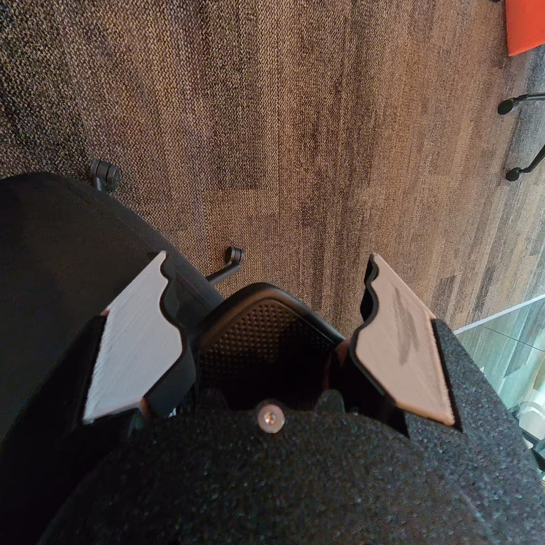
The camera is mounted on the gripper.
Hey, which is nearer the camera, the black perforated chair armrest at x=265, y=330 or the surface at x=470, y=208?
black perforated chair armrest at x=265, y=330

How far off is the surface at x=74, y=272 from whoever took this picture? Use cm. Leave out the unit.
18.0

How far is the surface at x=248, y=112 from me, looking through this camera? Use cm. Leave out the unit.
66.8

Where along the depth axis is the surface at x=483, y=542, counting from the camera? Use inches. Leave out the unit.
1.4

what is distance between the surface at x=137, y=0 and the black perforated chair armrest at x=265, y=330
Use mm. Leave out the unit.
808

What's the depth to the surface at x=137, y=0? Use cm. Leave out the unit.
51.1

